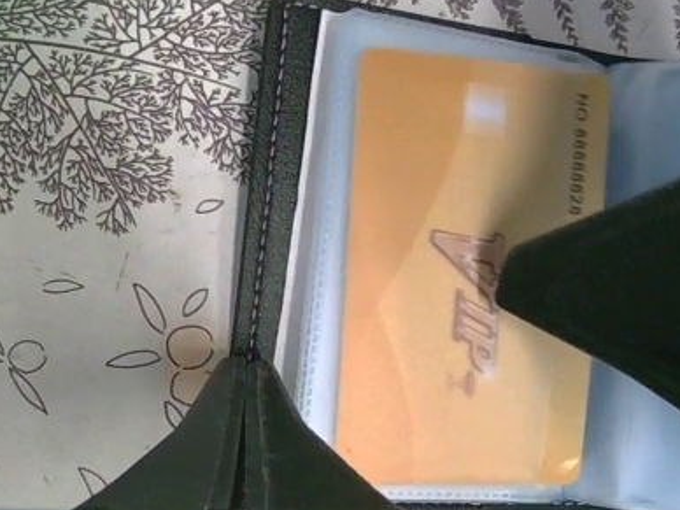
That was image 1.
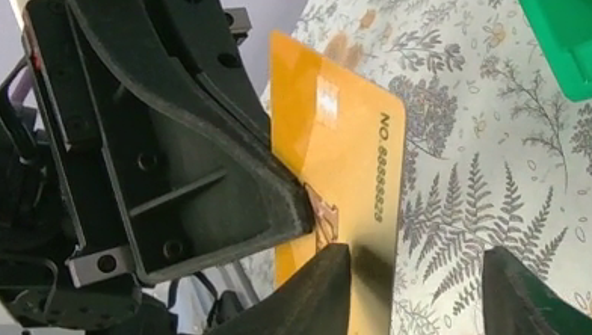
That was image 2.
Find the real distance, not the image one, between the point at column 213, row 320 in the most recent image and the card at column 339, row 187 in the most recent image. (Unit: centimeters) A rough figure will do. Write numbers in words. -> fifty-two centimetres
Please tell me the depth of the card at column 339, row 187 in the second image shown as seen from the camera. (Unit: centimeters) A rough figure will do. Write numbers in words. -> fifteen centimetres
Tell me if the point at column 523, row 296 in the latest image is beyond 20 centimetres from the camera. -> no
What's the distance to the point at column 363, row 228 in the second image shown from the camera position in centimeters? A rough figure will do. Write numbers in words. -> fourteen centimetres
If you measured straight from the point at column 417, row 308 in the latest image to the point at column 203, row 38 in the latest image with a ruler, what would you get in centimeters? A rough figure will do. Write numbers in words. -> twenty-six centimetres
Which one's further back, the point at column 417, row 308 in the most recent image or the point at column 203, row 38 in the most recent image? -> the point at column 417, row 308 in the most recent image
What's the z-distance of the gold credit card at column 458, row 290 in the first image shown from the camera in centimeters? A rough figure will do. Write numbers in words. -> fifteen centimetres
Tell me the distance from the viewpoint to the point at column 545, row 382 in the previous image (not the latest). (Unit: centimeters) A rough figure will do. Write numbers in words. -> sixteen centimetres
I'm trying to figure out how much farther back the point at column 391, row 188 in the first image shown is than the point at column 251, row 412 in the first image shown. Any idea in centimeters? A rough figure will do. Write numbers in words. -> four centimetres
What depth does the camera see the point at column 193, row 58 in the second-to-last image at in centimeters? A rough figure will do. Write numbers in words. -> fifteen centimetres
